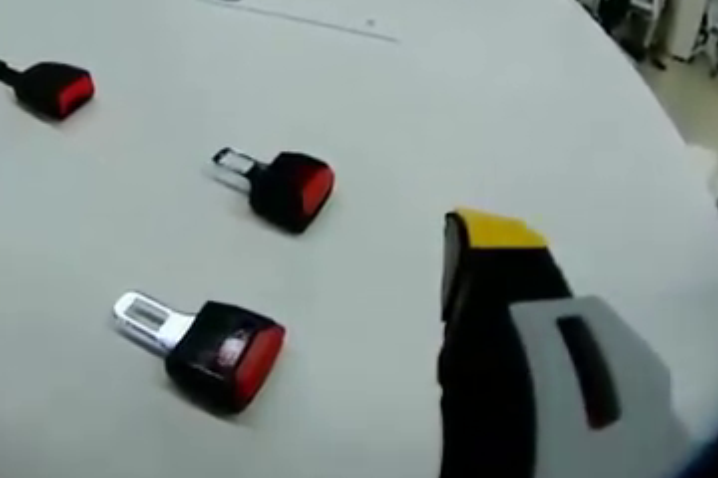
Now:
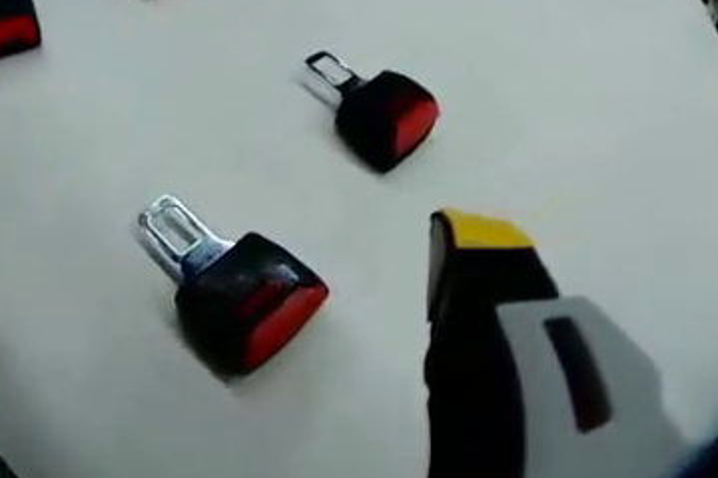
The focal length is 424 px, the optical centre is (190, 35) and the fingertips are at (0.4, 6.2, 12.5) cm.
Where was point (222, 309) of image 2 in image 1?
[206, 365]
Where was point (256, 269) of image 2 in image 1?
[223, 328]
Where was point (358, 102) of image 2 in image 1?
[264, 183]
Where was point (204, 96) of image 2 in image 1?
[134, 204]
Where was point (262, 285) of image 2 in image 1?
[232, 338]
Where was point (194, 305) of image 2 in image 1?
[181, 369]
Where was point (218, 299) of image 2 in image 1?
[200, 359]
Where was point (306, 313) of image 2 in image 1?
[273, 352]
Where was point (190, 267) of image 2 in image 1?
[167, 342]
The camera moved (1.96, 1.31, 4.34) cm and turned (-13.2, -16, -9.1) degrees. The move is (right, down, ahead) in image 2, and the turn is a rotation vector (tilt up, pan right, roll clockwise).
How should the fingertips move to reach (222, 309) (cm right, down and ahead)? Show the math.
Match in image 1: (206, 365)
Lens distortion: too large to triangulate
Depth by eye: about 13.0 cm
Right of the camera: about 1.1 cm
Down from the camera: about 9.9 cm
Offset = (right, down, depth) - fingertips = (1.1, 9.9, 13.0) - (0.4, 6.2, 12.5) = (0.7, 3.7, 0.5) cm
Would the fingertips close on that exact spot? no
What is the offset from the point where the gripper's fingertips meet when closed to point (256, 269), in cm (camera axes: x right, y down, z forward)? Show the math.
Match in image 1: (223, 328)
Lens distortion: too large to triangulate
Depth by eye: about 14.1 cm
Right of the camera: about 2.5 cm
Down from the camera: about 8.8 cm
Offset = (right, down, depth) - fingertips = (2.5, 8.8, 14.1) - (0.4, 6.2, 12.5) = (2.1, 2.6, 1.6) cm
Would the fingertips close on that exact spot? no
